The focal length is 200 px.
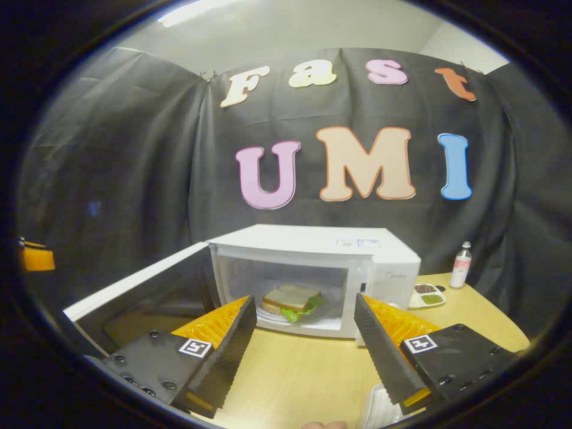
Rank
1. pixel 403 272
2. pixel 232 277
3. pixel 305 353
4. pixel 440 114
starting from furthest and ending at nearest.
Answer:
pixel 440 114, pixel 232 277, pixel 305 353, pixel 403 272

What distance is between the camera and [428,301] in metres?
0.413

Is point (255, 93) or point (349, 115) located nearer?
point (349, 115)

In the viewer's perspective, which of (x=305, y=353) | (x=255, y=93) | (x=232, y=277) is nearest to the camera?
(x=305, y=353)

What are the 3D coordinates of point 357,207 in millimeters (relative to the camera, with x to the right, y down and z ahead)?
(259, -32, 662)

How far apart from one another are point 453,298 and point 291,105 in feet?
3.478

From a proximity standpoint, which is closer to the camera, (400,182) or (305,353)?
(305,353)

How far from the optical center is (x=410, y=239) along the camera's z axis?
0.607 metres

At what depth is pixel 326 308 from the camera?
41.1 cm

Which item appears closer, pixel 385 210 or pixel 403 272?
pixel 403 272

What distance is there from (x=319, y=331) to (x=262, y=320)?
136 mm

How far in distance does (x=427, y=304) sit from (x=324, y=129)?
792mm

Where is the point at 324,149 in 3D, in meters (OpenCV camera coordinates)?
(0.142, -0.281, 0.679)

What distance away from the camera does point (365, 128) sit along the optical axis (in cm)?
62.0

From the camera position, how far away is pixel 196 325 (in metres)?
0.090

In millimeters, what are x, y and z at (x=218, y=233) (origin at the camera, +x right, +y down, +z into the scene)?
(-316, 97, 847)

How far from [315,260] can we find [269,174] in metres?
0.528

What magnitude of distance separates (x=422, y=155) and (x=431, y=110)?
269 millimetres

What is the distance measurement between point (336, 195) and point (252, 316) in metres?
0.615

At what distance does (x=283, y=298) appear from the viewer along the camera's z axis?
17.45 inches

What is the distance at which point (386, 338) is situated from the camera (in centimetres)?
7.0

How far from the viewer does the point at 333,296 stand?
46.2cm

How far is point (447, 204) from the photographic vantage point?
54.4 cm
